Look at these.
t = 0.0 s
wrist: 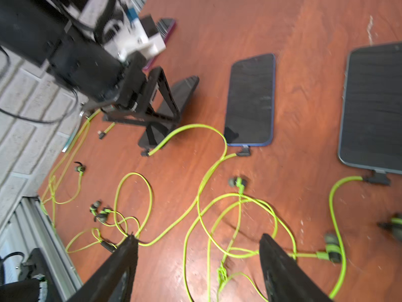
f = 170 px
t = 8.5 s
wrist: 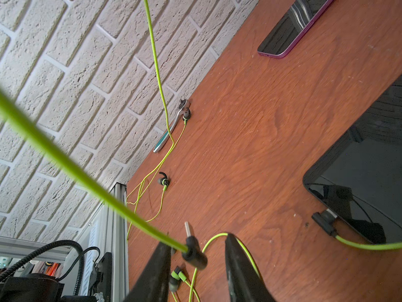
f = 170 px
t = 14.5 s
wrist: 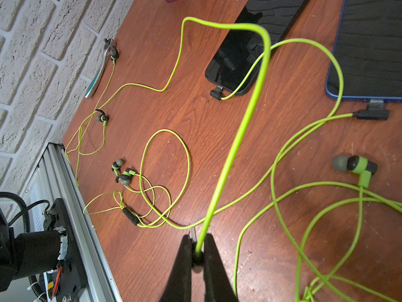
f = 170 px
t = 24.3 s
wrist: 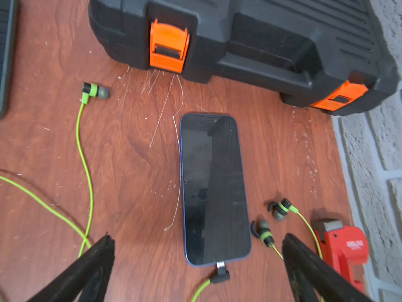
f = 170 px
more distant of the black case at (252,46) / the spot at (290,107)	The spot at (290,107).
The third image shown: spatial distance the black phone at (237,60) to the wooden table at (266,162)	117 millimetres.
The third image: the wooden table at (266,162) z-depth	164 millimetres.
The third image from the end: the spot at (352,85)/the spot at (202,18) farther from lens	The spot at (202,18).
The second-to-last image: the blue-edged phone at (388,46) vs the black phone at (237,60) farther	The black phone.
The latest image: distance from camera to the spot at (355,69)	189 millimetres.
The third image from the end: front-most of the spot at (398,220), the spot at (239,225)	The spot at (398,220).
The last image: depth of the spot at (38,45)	173 millimetres.
